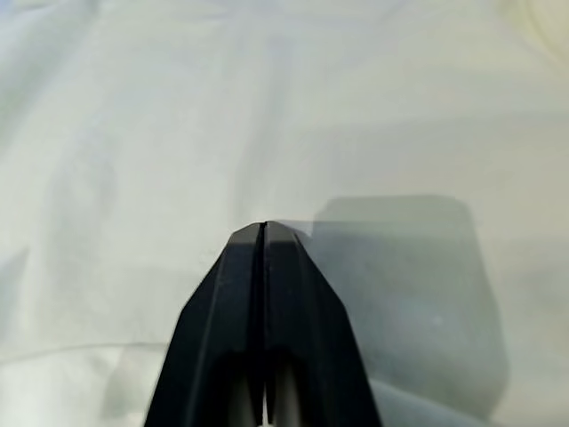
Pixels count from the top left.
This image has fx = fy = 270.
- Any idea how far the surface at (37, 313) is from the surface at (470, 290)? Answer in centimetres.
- Approx. 15.1 centimetres
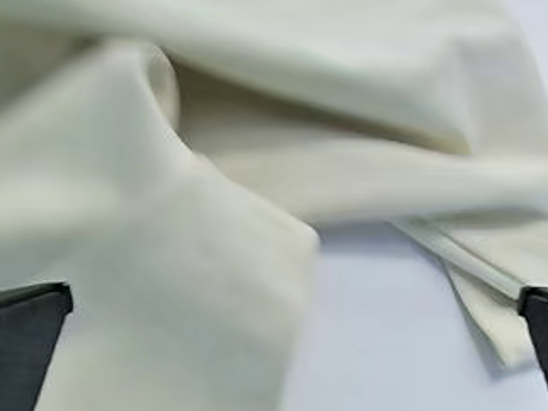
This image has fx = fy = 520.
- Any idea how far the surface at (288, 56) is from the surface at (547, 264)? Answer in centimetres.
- Approx. 13.1 centimetres
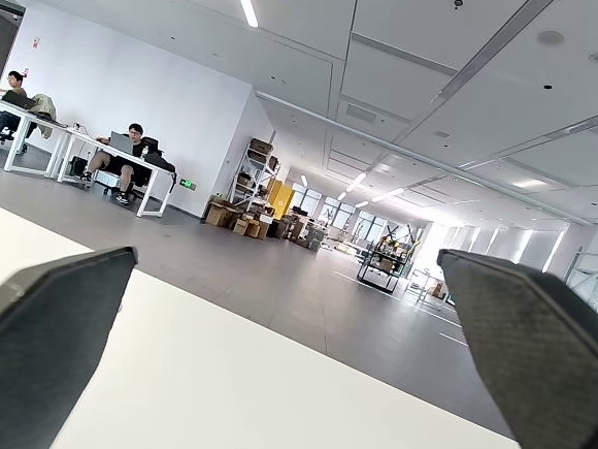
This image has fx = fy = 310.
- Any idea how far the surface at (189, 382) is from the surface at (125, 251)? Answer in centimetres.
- Approx. 22.9 centimetres
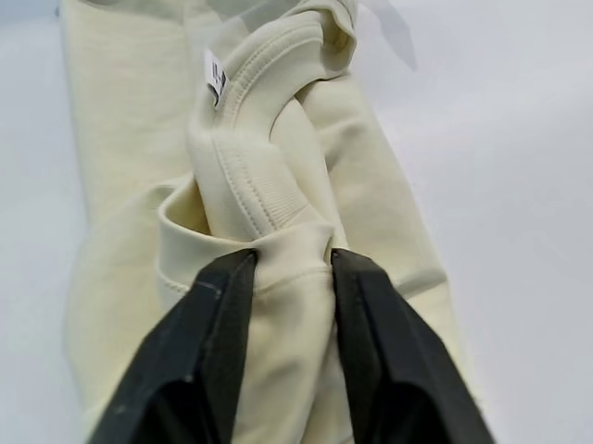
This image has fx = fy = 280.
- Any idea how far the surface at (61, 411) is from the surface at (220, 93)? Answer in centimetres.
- Approx. 13.6 centimetres
